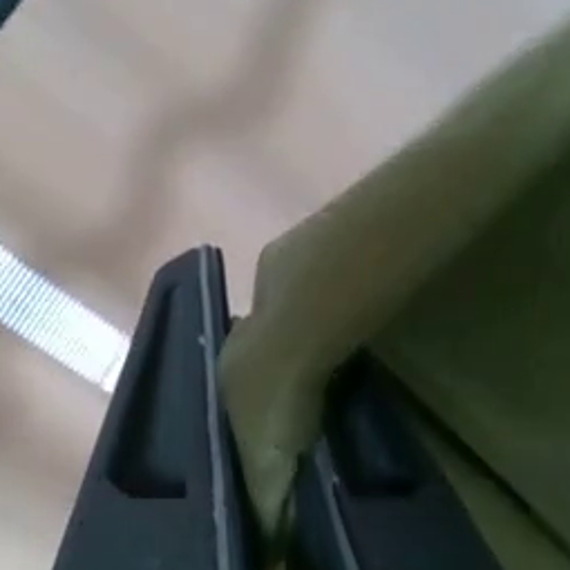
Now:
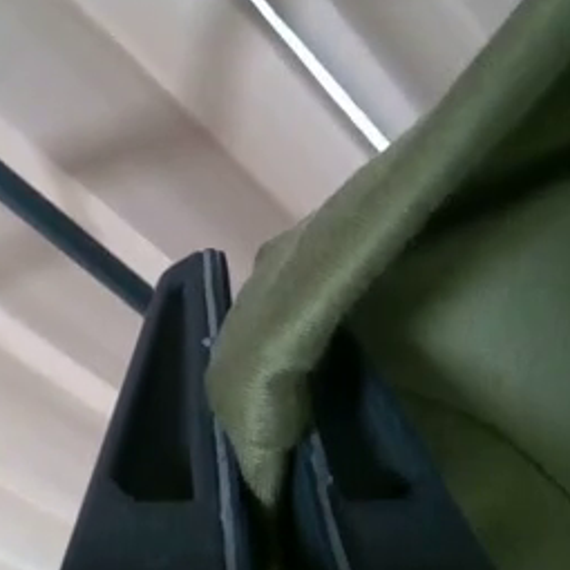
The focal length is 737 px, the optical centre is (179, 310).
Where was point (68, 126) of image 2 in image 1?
out of view
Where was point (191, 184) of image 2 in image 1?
out of view
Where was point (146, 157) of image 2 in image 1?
out of view
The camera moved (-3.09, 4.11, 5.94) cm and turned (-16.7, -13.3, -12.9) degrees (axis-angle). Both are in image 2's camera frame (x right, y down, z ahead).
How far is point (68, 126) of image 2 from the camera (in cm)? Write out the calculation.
Match in image 1: out of view, so can't triangulate
Estimated depth ≈ 63.1 cm
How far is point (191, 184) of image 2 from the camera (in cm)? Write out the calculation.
Match in image 1: out of view, so can't triangulate
Estimated depth ≈ 69.6 cm
